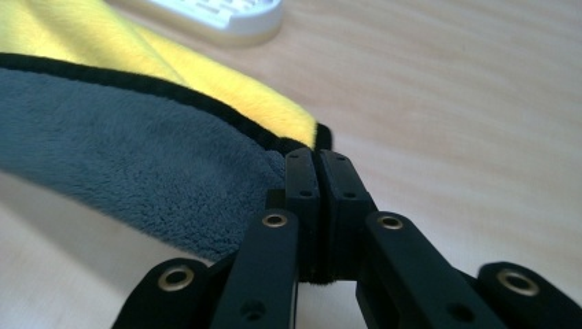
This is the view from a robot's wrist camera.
**Question:** How far off is the spot at (511, 198) from whoever took this picture? Give it in inches. Digits only.
**Answer:** 6.6

**Question:** Which has the larger distance to the camera, the spot at (268, 37) or the spot at (258, 87)?
**Answer:** spot at (268, 37)

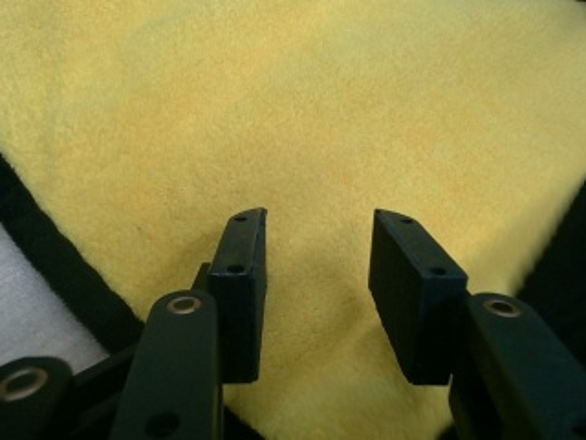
**Question:** How far off is the spot at (72, 145) from whoever took this picture? Give it in inches. Digits only.
**Answer:** 4.1

**Question:** Which has the larger distance to the camera, the spot at (365, 417) or the spot at (420, 268)?
**Answer:** spot at (365, 417)

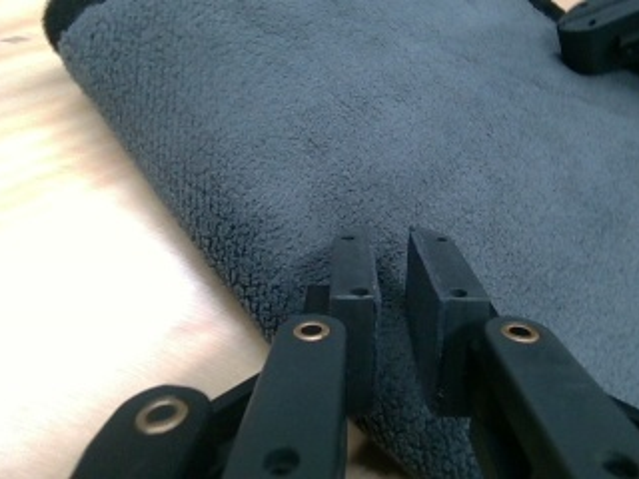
**Question:** How far off is the spot at (502, 54) from whoever took this picture? Give it in inches. Digits only.
**Answer:** 6.8

**Question:** Which has the larger distance to the camera, the spot at (32, 122) or the spot at (212, 178)?
**Answer:** spot at (32, 122)

